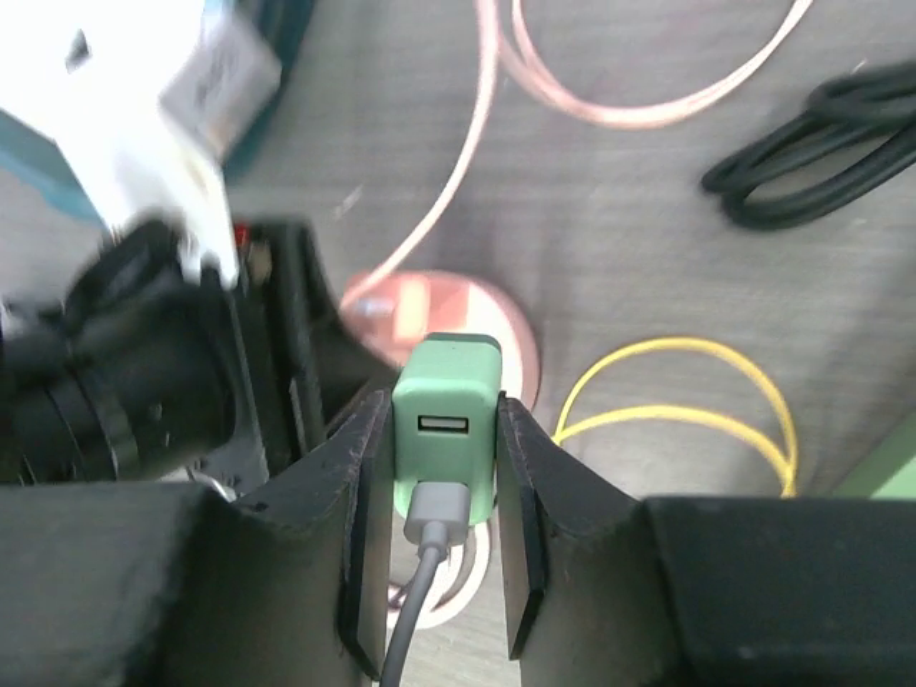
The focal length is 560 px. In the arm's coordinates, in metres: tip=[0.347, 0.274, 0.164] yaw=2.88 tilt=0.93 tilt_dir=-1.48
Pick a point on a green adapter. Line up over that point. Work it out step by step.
Green adapter: at (447, 390)
Going straight down, the gripper lands at: (449, 410)
Offset right in the image: about 0.006 m
Offset up in the image: about 0.007 m
Image right, in the arm's axes = (cos(yaw), sin(yaw)) = (cos(2.88), sin(2.88)) = (-0.966, 0.259)
Image up, in the arm's axes = (-sin(yaw), cos(yaw)) = (-0.259, -0.966)
Move = offset right * image right + offset up * image up = 0.006 * (-0.966, 0.259) + 0.007 * (-0.259, -0.966) = (-0.008, -0.005) m
New position = tip + move = (0.347, 0.274) + (-0.008, -0.005) = (0.339, 0.269) m
Length of the move = sqrt((-0.008)^2 + (-0.005)^2) = 0.009 m
Already lined up (within 0.02 m)? 0.009 < 0.02, so yes
